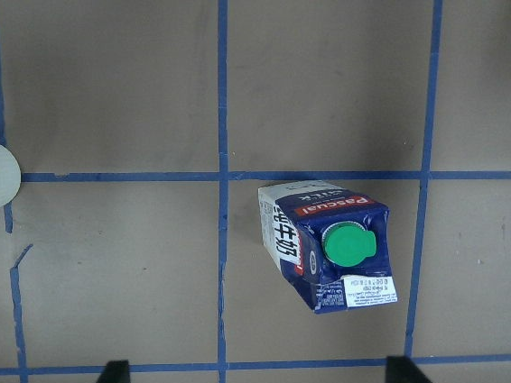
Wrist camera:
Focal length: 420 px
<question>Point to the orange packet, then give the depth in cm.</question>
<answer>Can't see any orange packet.</answer>
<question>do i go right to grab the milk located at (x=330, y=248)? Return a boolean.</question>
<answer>True</answer>
